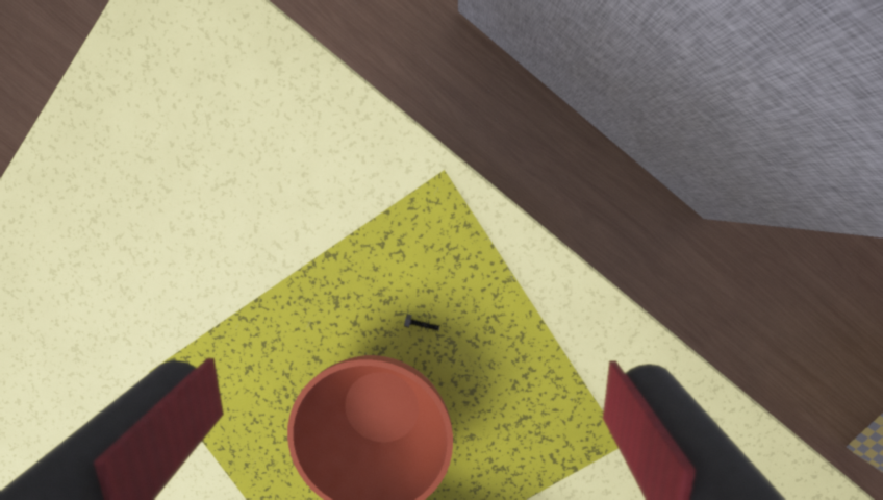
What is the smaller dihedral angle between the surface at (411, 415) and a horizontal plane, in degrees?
1°.
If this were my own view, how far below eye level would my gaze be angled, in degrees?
82°.
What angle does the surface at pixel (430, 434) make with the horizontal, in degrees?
53°.
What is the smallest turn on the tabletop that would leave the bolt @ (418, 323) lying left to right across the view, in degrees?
13°.
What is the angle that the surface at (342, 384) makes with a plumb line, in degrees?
42°.
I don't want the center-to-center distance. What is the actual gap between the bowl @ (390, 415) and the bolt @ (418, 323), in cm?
2.7 centimeters.
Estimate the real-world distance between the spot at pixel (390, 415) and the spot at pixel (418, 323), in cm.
7.7 centimeters.
